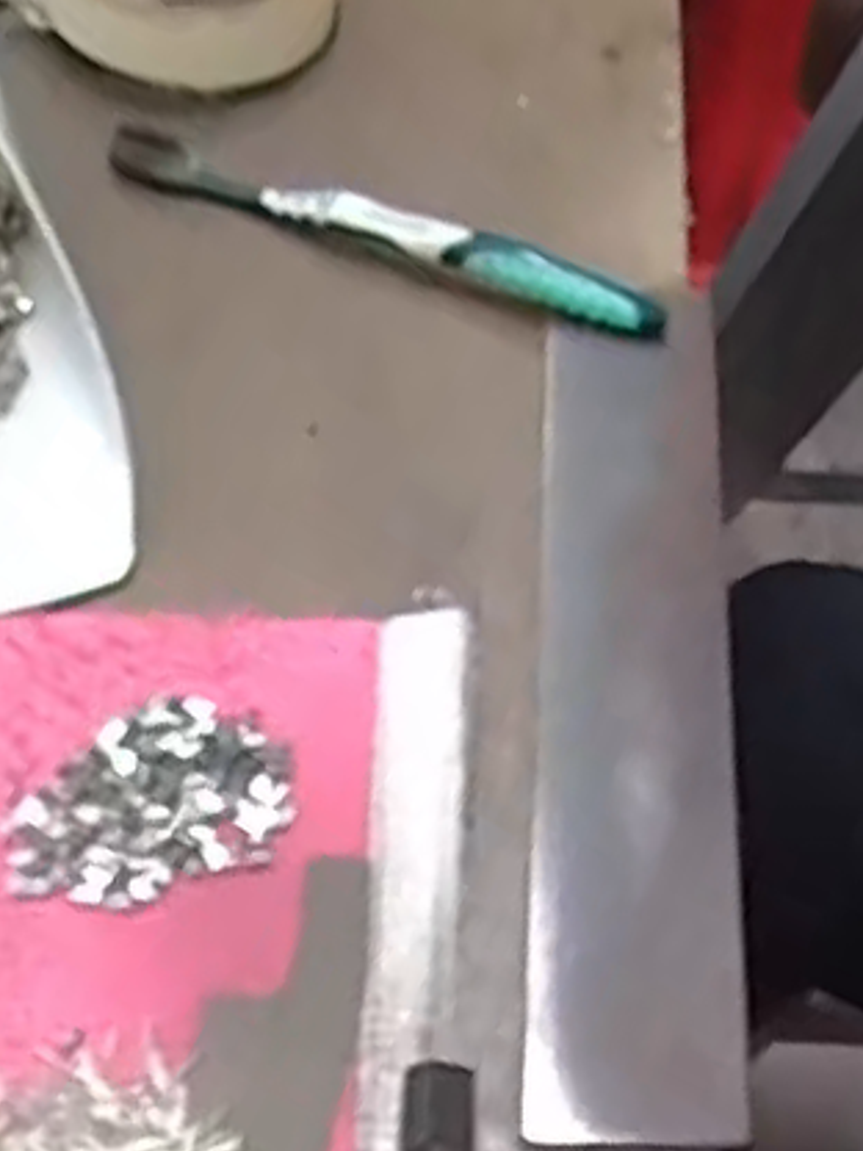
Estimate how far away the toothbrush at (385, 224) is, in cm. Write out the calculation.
Opposite edges: (109, 146), (666, 320)
Actual span across the view ≈ 17.9 cm
Span in the image = √((666 − 109)² + (320 − 146)²) = 584 px
Focal length ≈ 1630 px
Distance from the camera = focal length × actual span / span in the image = 1630 × 17.9 / 584 = 50.0 cm
